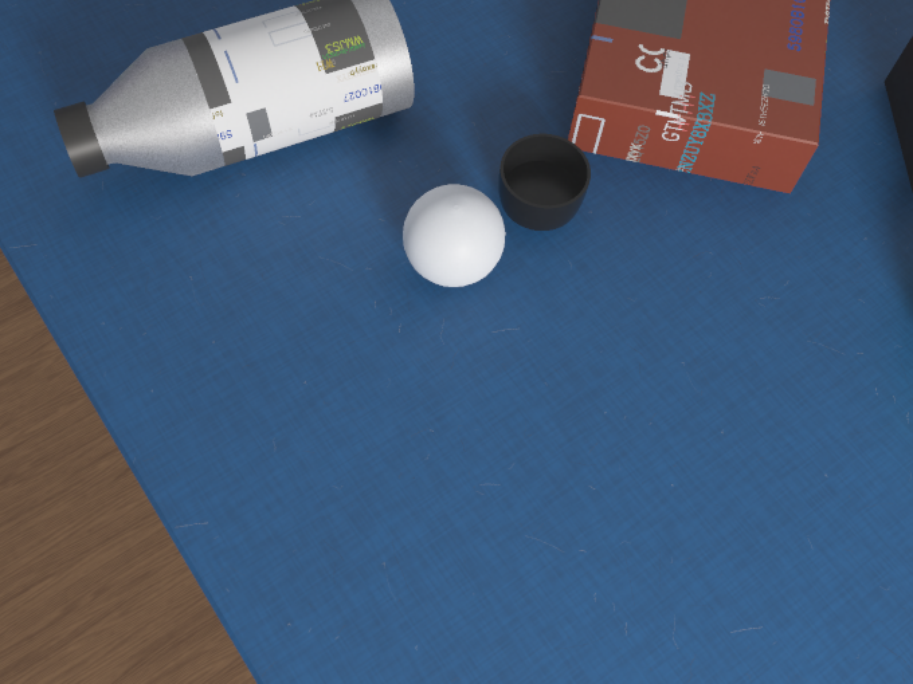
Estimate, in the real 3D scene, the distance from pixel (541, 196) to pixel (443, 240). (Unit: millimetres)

73 mm

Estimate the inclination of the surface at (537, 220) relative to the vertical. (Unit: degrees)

5°

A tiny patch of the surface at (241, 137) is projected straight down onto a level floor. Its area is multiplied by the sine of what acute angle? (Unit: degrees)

11°

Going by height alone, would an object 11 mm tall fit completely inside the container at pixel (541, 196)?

yes

